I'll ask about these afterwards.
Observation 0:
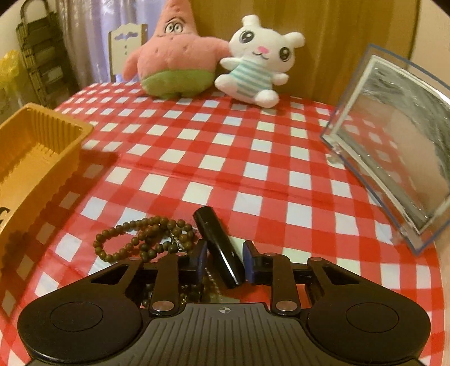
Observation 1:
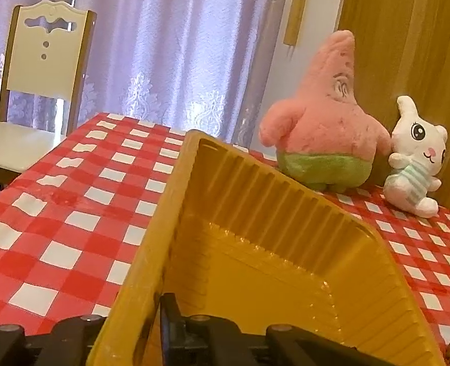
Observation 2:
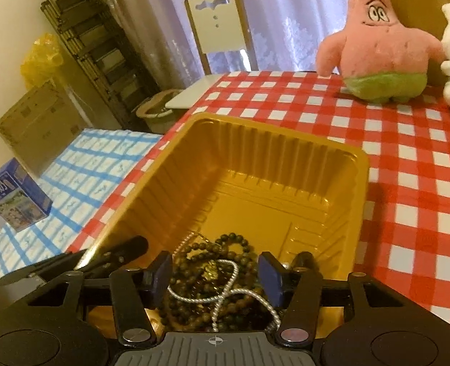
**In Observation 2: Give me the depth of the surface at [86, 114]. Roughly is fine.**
1735 millimeters

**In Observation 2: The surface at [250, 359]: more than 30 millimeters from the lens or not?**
Yep

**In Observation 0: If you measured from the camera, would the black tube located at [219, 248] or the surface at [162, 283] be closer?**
The surface at [162, 283]

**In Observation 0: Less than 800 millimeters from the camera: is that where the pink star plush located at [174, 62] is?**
Yep

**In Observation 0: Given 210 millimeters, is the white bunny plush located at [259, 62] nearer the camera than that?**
Nope

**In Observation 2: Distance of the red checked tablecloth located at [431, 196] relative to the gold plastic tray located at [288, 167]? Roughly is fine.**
186 millimeters

